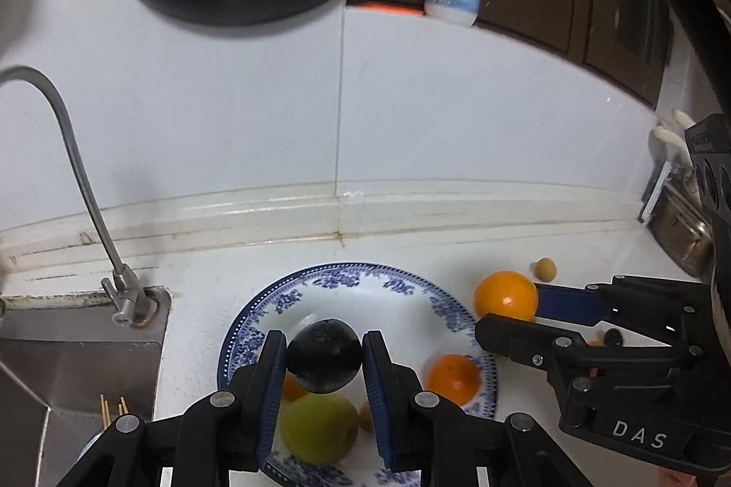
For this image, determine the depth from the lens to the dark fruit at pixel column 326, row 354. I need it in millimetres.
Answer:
About 111mm
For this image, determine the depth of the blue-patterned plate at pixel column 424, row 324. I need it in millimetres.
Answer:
About 267mm
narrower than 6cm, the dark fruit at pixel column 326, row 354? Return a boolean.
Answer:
True
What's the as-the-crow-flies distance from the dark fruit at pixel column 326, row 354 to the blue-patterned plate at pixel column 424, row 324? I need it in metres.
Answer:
About 0.180m
